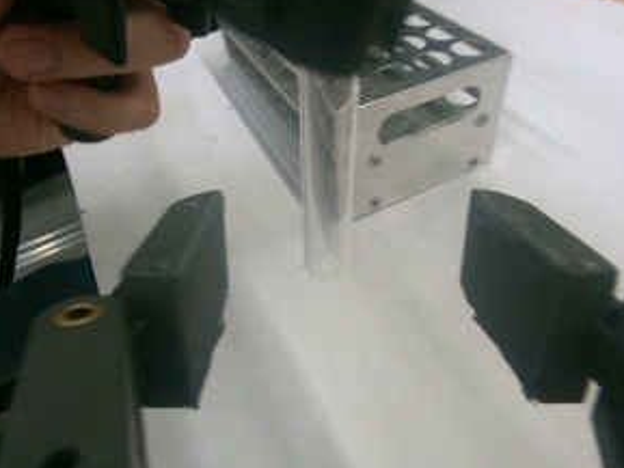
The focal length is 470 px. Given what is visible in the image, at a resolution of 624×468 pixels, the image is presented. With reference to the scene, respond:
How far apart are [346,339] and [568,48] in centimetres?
31.9

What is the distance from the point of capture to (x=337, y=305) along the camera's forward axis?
0.238 meters

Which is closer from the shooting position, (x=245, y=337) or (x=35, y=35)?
(x=35, y=35)

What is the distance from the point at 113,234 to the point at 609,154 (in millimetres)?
314

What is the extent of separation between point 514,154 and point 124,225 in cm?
25.5

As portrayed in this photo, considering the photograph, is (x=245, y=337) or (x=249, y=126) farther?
(x=249, y=126)

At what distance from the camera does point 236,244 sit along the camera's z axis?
0.277 meters

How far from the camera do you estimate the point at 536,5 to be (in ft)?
1.445

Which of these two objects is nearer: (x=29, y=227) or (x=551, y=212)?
(x=551, y=212)

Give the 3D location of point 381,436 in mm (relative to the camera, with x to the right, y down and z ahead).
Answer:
(28, 83, 192)

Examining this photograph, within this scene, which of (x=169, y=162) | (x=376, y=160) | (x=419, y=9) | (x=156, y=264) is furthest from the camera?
(x=169, y=162)

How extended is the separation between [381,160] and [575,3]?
0.326 m

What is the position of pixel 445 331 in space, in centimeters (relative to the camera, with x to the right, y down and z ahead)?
(6.3, 4.6, 22.1)

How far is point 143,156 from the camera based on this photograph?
1.150 feet

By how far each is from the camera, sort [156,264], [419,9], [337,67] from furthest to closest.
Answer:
[419,9] → [337,67] → [156,264]

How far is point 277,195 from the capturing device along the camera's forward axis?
0.301 meters

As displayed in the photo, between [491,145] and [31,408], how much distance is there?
282mm

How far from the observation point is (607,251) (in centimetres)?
24.0

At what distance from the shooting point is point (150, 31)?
15.3cm

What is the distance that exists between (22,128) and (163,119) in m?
0.203

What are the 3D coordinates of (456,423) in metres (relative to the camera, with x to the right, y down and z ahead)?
(0.059, 0.078, 0.191)

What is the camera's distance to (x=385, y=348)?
0.718 ft

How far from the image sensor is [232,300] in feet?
0.818
